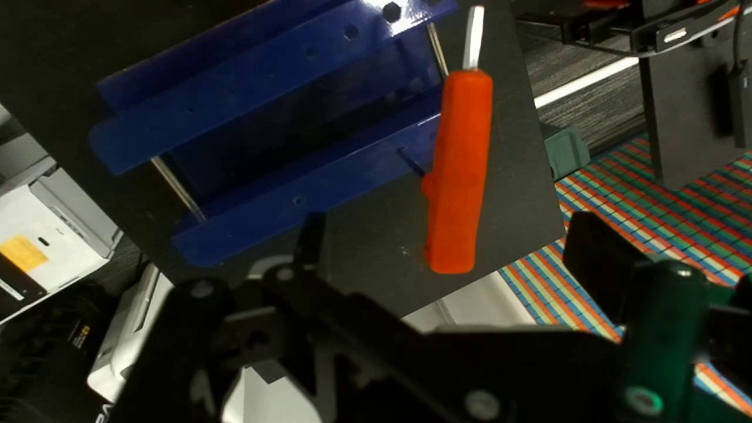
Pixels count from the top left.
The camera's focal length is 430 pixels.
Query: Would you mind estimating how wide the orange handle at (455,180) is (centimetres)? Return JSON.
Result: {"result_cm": 1.9}
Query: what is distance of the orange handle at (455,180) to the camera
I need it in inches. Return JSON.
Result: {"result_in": 6.1}
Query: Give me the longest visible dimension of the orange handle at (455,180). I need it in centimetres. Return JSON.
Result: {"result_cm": 7.6}
